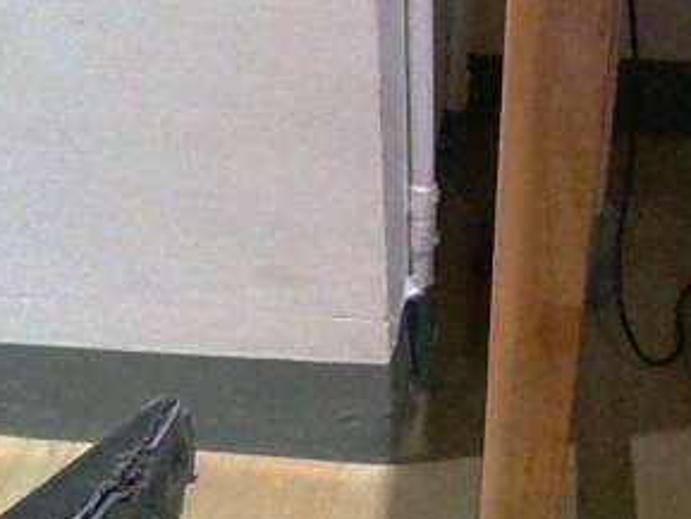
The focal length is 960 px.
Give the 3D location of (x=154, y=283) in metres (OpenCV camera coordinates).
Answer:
(-0.152, 0.019, 0.805)

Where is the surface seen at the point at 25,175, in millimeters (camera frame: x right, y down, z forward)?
(-242, -64, 770)

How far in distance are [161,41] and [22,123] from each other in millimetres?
132

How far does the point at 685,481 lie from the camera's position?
0.817 m

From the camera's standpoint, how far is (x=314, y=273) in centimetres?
77.5

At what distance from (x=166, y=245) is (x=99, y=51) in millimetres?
161

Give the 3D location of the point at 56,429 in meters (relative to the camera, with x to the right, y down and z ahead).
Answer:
(-0.256, 0.152, 0.904)

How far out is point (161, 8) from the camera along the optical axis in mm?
678

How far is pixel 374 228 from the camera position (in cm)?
74.7

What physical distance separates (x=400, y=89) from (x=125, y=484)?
65.8 centimetres

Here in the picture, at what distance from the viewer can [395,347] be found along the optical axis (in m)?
0.812

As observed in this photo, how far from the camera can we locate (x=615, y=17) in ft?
1.027

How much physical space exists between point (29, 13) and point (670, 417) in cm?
65.2

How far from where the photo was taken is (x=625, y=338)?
1.002 meters

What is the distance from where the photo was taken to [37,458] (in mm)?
907

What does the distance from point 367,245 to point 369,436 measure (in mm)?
190

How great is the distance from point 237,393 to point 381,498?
0.504 ft

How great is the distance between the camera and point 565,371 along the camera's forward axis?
40.4 cm
